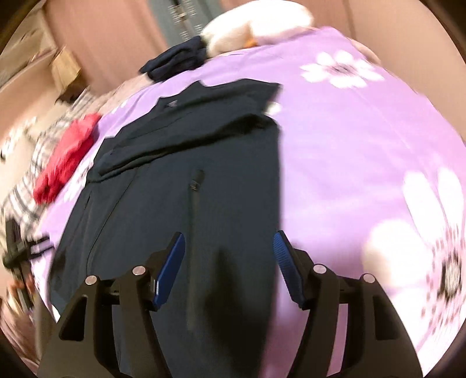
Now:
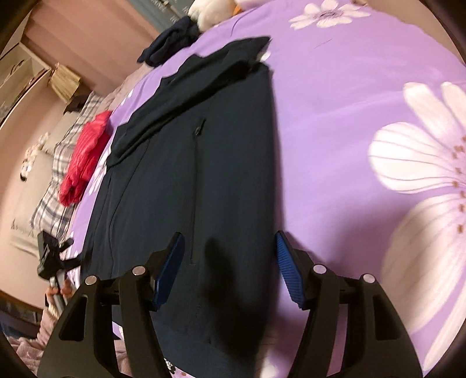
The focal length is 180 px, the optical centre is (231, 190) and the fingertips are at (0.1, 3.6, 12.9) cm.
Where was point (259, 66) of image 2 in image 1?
[269, 124]
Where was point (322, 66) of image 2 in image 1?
[334, 139]
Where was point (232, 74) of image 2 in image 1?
[239, 124]
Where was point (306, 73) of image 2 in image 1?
[317, 145]
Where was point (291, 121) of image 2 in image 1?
[295, 199]
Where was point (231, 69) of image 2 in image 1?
[239, 121]
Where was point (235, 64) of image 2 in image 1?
[245, 116]
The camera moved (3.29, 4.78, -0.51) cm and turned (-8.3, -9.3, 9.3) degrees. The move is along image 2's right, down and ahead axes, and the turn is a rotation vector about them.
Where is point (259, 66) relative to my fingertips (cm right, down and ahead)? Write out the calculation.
Match in image 1: (269, 124)
Lens distortion: too large to triangulate
Depth by eye: about 22.9 cm
Right of the camera: about 4.4 cm
Down from the camera: about -19.2 cm
Offset = (right, down, depth) - fingertips = (4.4, -19.2, 22.9) - (0.1, 3.6, 12.9) = (4.3, -22.8, 10.0) cm
Between the fingers? no
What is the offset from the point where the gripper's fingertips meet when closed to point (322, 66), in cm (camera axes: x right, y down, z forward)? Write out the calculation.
Match in image 1: (334, 139)
Lens distortion: too large to triangulate
Depth by eye: about 18.0 cm
Right of the camera: about 12.7 cm
Down from the camera: about -17.1 cm
Offset = (right, down, depth) - fingertips = (12.7, -17.1, 18.0) - (0.1, 3.6, 12.9) = (12.6, -20.7, 5.1) cm
Between the fingers? no
